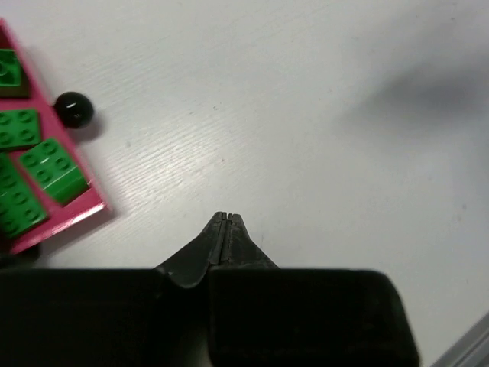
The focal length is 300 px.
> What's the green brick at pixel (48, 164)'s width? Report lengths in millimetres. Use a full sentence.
The green brick at pixel (48, 164) is approximately 31 millimetres in width.
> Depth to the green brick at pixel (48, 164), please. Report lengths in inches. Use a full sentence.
Seen from the camera, the green brick at pixel (48, 164) lies at a depth of 9.1 inches.
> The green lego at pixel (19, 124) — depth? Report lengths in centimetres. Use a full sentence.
The green lego at pixel (19, 124) has a depth from the camera of 23.7 centimetres.
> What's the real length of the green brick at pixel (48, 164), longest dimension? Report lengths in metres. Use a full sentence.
Taking its longest dimension, the green brick at pixel (48, 164) measures about 0.049 metres.
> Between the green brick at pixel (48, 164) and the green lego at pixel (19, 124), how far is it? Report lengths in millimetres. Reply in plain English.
Straight-line distance, the green lego at pixel (19, 124) to the green brick at pixel (48, 164): 42 millimetres.
